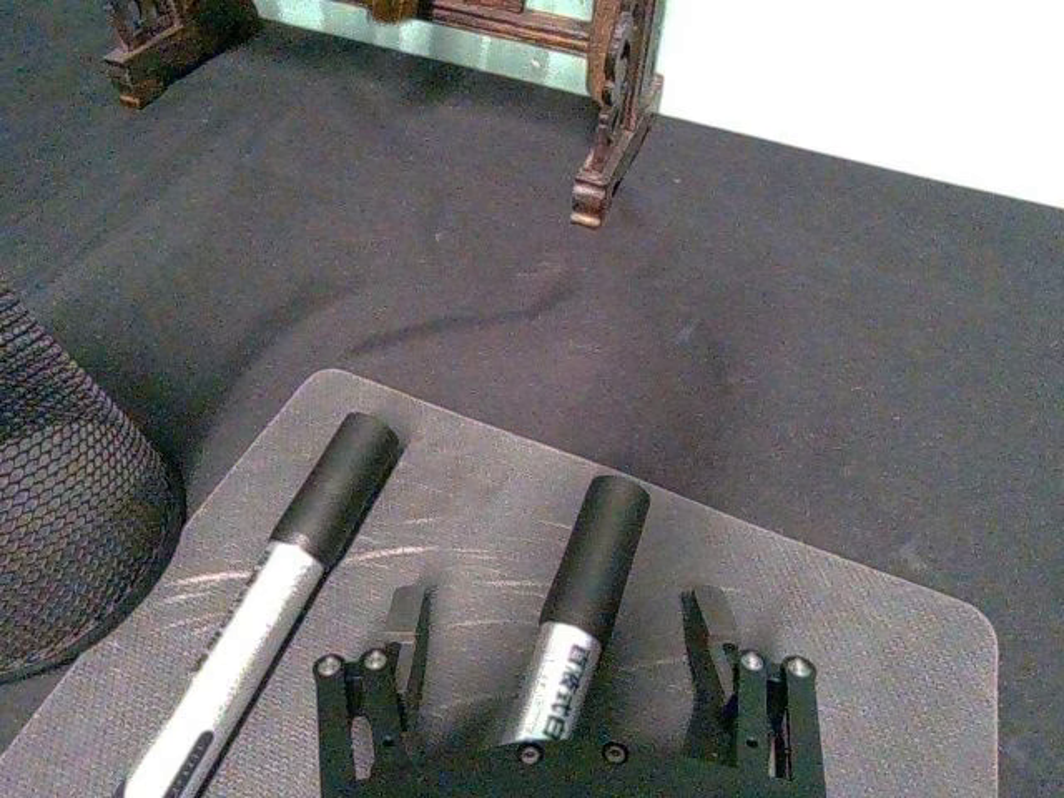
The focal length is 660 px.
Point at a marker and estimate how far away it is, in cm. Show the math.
Pixel: (316, 531)
Endpoints: (238, 603), (288, 634)
Apparent size = √((288 - 238)² + (634 - 603)²) = 59 px
Real size ≈ 1.5 cm
Depth = focal length · real size / apparent size = 660 · 1.5 / 59 = 16.8 cm
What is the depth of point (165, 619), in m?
0.18
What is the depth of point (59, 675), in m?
0.17
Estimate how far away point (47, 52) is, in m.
0.37
